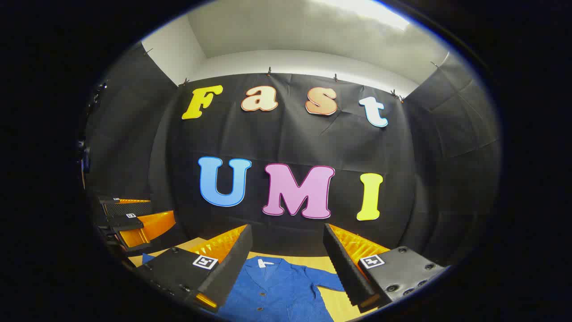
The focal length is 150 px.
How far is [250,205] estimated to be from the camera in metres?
0.723

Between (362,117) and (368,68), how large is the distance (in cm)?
85.5

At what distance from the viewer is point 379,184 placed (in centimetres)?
72.0

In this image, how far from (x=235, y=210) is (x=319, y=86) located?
1.062m

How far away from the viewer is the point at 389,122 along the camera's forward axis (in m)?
0.806

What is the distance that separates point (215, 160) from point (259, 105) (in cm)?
46.9

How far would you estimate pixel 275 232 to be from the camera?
0.705m

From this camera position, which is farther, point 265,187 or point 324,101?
point 324,101

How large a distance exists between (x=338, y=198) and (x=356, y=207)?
130 mm

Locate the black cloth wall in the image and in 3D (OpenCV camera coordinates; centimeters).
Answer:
[286, 143], at (-0.5, -13.2, 76.7)

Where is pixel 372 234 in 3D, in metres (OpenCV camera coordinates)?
(0.527, 0.485, 0.671)

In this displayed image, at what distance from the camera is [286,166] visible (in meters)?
0.740

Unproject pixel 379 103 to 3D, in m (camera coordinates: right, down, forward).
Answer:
(0.715, -0.544, 0.846)

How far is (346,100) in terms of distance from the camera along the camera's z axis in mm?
840

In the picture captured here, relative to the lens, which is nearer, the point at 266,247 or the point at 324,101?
the point at 266,247

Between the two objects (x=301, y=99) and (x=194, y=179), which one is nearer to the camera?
(x=194, y=179)

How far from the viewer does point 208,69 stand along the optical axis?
832 mm

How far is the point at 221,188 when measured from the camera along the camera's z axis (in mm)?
733

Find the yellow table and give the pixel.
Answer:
[330, 299]
